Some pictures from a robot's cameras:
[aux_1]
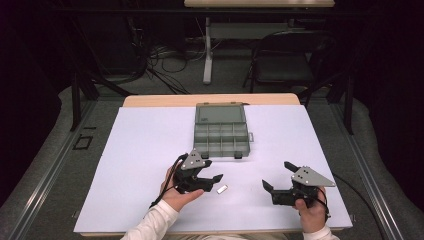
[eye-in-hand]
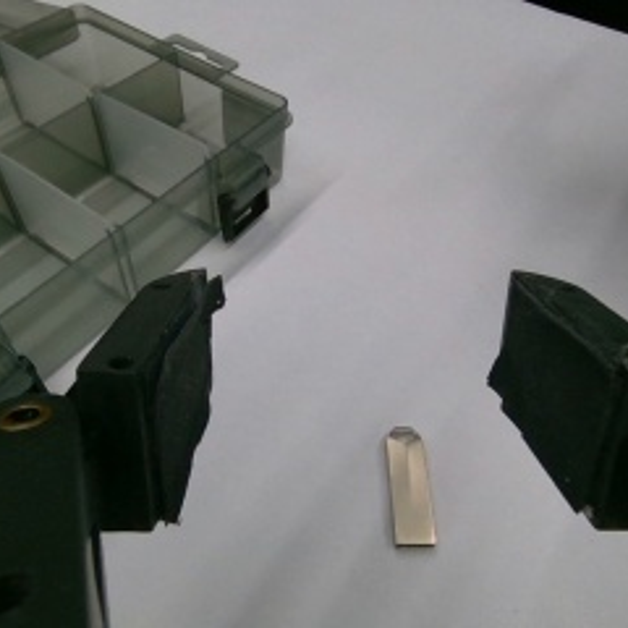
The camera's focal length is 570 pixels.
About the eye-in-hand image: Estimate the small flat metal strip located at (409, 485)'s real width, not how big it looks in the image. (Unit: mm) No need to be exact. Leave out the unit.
13

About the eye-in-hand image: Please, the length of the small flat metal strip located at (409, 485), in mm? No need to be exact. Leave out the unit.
37

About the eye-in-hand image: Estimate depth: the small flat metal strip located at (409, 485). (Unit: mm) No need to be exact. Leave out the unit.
181

